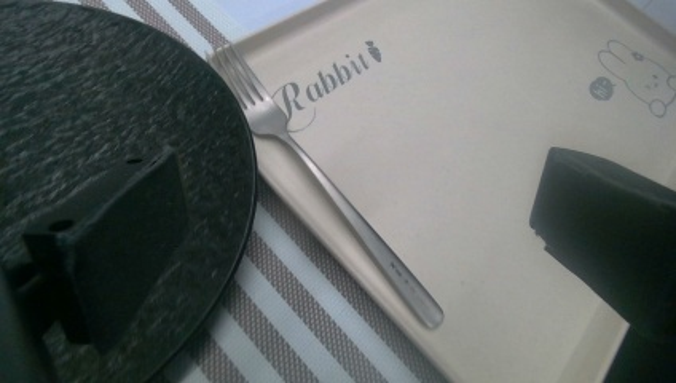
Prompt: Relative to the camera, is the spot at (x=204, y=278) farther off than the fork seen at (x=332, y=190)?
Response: no

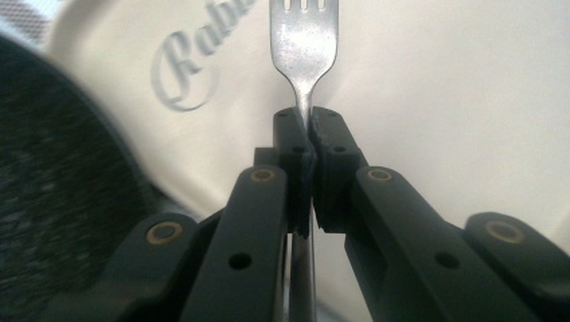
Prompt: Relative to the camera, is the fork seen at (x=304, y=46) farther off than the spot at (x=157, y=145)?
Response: no

